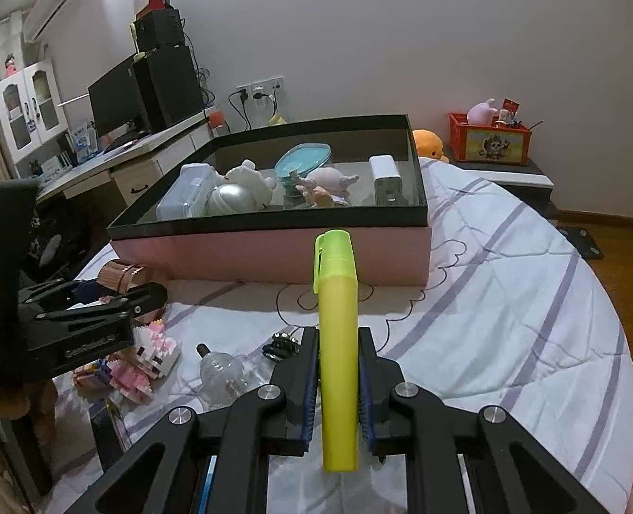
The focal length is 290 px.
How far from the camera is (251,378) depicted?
148 mm

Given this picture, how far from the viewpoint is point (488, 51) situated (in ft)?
2.725

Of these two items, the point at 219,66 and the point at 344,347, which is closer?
the point at 344,347

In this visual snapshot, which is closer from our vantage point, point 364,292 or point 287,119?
point 364,292

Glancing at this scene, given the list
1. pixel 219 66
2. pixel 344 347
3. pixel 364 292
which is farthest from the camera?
pixel 219 66

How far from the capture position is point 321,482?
0.100 m

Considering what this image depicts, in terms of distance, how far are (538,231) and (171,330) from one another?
0.981 ft

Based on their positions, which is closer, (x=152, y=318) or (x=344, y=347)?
(x=344, y=347)

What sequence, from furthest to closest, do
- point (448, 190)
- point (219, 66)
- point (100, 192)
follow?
point (100, 192), point (219, 66), point (448, 190)

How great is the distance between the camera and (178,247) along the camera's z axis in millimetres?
207

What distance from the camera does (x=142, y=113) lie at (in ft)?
3.266

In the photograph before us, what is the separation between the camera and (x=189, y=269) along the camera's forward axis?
22.2 cm

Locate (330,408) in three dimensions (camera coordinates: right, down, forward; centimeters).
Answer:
(0.4, 5.0, 8.8)

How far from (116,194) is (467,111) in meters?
2.388

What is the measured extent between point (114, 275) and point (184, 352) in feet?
0.285

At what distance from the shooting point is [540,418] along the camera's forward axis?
0.301 feet

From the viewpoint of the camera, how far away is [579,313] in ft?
0.411

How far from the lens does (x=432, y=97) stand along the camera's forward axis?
104.6cm

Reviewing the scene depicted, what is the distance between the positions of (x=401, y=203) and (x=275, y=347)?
144mm

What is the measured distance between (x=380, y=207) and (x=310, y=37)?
4.038 ft

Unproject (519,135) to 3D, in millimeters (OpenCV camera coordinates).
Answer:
(777, -483, 853)

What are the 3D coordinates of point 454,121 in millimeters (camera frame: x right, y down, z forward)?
(544, -549, 985)

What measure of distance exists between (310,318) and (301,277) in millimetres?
32
